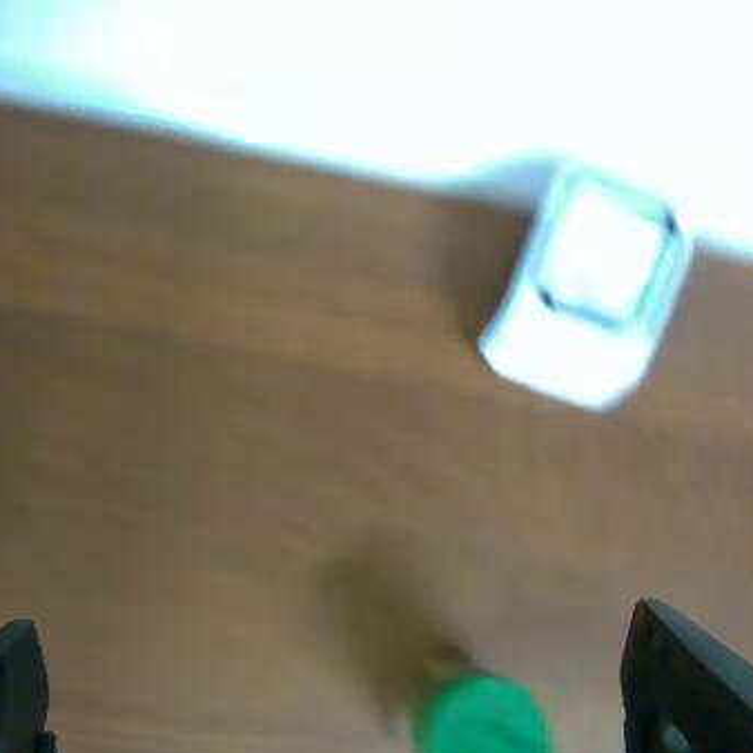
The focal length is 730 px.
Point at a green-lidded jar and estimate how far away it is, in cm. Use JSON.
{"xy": [477, 720], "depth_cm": 37.4}
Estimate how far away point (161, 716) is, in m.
0.431
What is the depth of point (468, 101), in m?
0.444
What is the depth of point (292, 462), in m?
0.479
